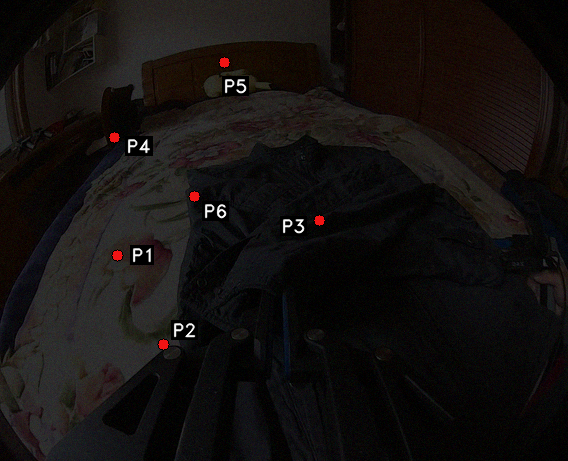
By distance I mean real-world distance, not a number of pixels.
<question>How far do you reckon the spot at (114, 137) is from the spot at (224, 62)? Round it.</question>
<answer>Roughly 102 cm.</answer>
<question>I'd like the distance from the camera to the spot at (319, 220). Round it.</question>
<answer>Estimated at 27 cm.</answer>
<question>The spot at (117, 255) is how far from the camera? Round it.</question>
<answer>Estimated at 28 cm.</answer>
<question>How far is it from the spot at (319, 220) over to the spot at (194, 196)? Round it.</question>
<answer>Looks like 19 cm.</answer>
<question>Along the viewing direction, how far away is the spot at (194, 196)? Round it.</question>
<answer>Looks like 32 cm.</answer>
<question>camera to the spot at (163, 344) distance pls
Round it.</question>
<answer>Approximately 19 cm.</answer>
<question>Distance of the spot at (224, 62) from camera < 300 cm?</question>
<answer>Yes.</answer>
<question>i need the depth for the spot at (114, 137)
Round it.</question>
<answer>79 cm from the camera.</answer>
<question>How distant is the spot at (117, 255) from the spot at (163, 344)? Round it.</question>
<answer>approx 19 cm</answer>
